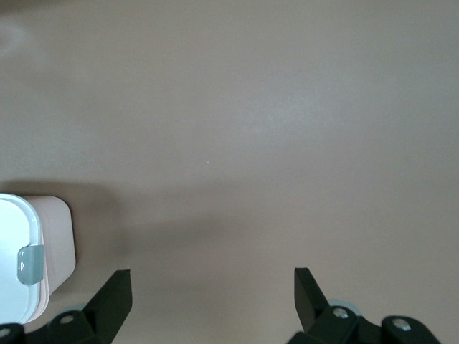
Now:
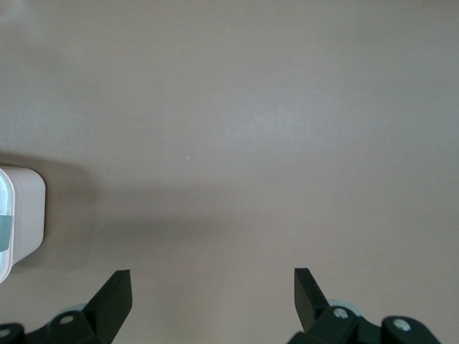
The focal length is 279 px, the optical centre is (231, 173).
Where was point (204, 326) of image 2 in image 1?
[249, 333]
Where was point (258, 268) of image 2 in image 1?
[297, 266]
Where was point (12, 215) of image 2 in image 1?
[42, 244]
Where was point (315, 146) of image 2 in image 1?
[340, 130]
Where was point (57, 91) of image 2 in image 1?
[68, 113]
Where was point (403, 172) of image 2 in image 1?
[442, 144]
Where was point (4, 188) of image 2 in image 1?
[34, 219]
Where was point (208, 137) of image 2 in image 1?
[226, 138]
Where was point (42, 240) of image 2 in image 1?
[75, 265]
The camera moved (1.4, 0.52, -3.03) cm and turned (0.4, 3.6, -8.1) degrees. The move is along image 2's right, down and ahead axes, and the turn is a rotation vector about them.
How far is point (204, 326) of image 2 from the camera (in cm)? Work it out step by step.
Same point in image 1: (249, 333)
Lens distortion: small
Without the rotation = (249, 333) rotated by (-0.4, -3.6, 8.1) degrees = (209, 335)
Parallax in y = 335 - 326 = 9 px, too small to triangulate
Depth by eye ≈ 66.4 cm
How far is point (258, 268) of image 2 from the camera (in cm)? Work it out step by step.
Same point in image 1: (297, 266)
Lens distortion: small
Without the rotation = (297, 266) rotated by (-0.4, -3.6, 8.1) degrees = (265, 274)
Parallax in x = 265 - 258 = 7 px, too small to triangulate
Depth by eye ≈ 65.3 cm
